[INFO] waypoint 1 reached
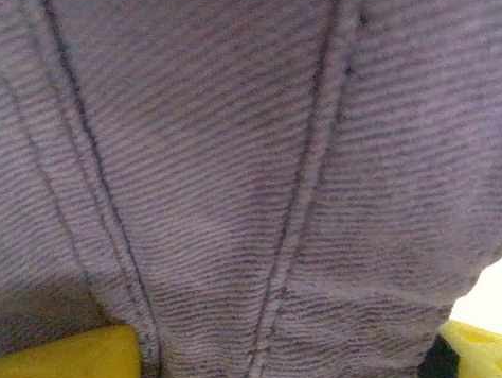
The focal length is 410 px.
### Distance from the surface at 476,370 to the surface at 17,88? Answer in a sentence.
That's roughly 8.4 cm.

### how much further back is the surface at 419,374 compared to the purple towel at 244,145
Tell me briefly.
2.2 cm.

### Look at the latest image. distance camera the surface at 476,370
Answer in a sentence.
The depth is 6.5 cm.

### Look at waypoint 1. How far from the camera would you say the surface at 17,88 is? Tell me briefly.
About 6.3 cm from the camera.

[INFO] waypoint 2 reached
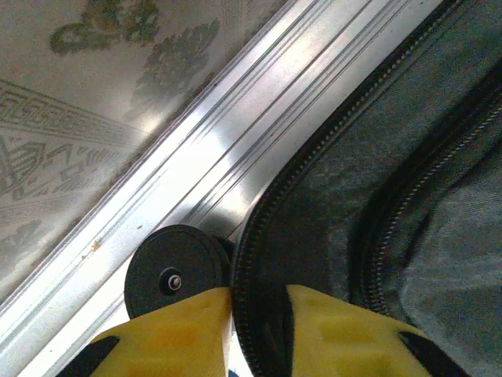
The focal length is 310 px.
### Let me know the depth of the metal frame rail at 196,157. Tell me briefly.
Roughly 22.7 cm from the viewpoint.

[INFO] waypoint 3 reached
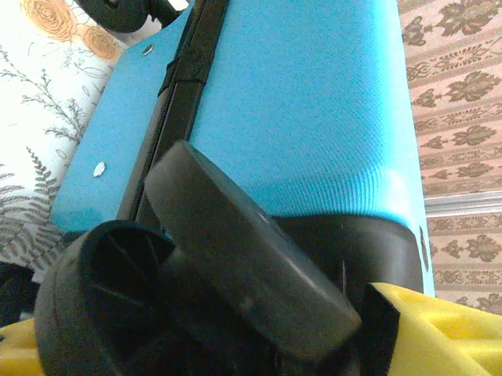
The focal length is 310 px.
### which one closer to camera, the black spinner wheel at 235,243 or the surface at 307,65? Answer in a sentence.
The black spinner wheel at 235,243 is nearer the lens.

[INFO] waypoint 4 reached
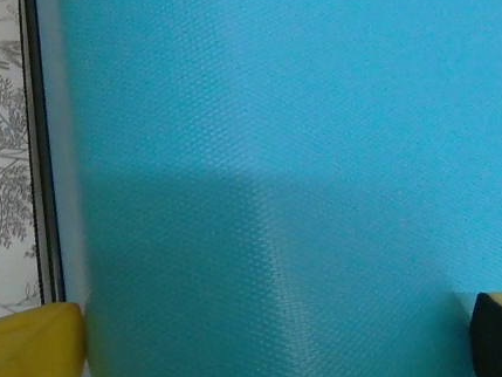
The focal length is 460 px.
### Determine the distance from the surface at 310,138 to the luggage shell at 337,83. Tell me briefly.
Looks like 1.7 cm.

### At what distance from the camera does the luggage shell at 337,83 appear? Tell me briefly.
Somewhere near 10.6 cm.

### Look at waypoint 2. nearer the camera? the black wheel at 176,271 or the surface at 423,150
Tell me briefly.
The surface at 423,150, I think.

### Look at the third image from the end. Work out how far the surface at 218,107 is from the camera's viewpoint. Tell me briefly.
About 22.6 cm from the camera.

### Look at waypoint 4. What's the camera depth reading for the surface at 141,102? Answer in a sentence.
The camera is 9.4 cm from the surface at 141,102.

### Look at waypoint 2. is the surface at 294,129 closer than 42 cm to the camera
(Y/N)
Y

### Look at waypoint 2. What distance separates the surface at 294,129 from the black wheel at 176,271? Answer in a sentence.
It's about 11.7 cm.

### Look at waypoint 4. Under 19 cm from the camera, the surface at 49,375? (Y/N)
Y

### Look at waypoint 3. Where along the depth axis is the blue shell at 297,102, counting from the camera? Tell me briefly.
About 12.9 cm.

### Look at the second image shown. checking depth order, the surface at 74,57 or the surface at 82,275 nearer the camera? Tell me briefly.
Closer: the surface at 74,57

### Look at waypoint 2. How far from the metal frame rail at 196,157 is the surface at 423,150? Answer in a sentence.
I get 15.7 cm.

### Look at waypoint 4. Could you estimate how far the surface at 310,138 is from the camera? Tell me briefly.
Around 9.9 cm.

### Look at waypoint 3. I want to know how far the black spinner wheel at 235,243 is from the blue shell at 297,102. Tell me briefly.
Straight line: 8.7 cm.

